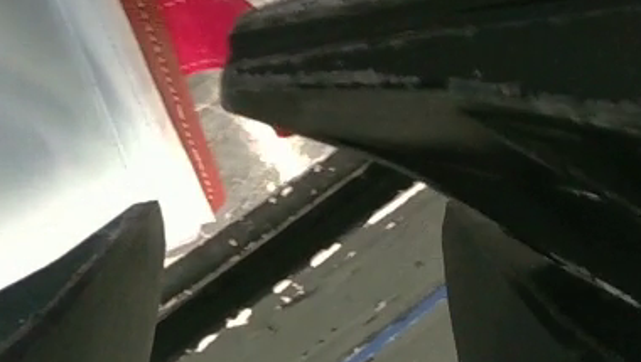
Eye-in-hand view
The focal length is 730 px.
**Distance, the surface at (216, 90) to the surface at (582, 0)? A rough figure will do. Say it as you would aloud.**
Twelve centimetres.

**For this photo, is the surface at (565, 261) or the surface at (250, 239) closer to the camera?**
The surface at (565, 261).

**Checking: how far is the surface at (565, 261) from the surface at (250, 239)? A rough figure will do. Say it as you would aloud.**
Thirteen centimetres.

